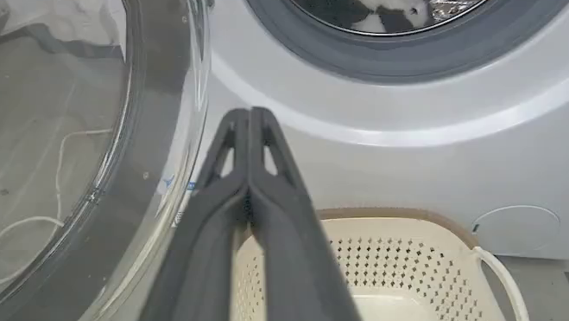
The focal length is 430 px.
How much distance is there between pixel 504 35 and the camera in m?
0.42

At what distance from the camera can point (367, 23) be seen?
0.61 metres

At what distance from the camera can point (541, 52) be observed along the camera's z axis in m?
0.43

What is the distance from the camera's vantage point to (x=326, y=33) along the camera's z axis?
0.48 m

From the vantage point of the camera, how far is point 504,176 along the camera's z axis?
534 millimetres

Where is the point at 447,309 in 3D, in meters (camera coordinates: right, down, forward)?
(0.207, 0.188, 0.585)

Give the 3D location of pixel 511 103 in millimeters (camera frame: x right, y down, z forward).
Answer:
(250, -63, 475)

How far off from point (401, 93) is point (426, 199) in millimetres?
164

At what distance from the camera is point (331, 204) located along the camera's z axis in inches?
23.63

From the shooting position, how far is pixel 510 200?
22.20 inches

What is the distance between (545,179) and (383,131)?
0.20 metres

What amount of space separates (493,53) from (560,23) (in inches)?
2.56

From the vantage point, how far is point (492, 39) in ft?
1.40

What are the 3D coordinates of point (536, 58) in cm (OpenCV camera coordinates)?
(26.0, -10.5, 43.7)

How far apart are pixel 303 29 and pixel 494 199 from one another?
13.03 inches

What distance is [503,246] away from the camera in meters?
0.63
